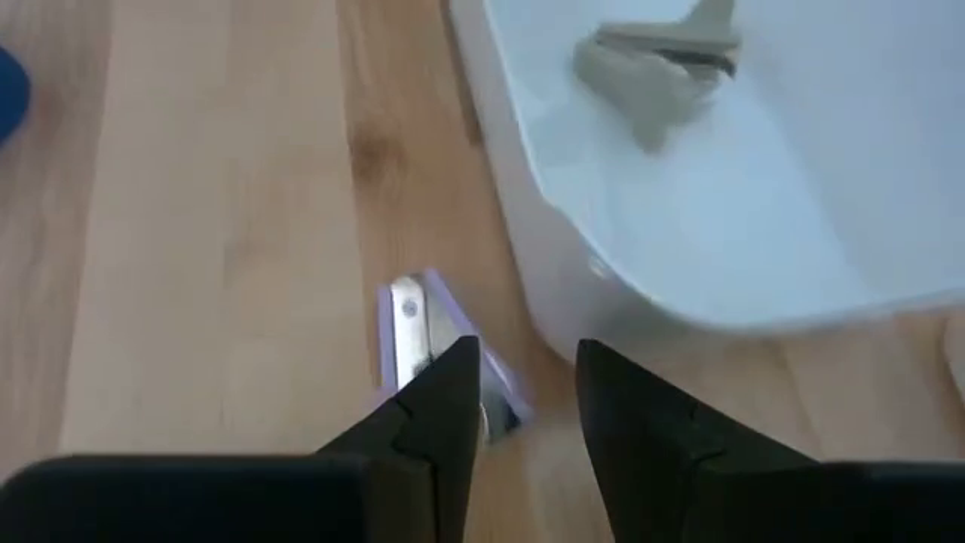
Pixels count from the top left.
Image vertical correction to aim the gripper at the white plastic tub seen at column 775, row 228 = up
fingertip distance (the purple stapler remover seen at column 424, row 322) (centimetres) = 4.5
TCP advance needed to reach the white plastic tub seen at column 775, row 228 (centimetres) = 7.4
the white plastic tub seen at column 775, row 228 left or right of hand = right
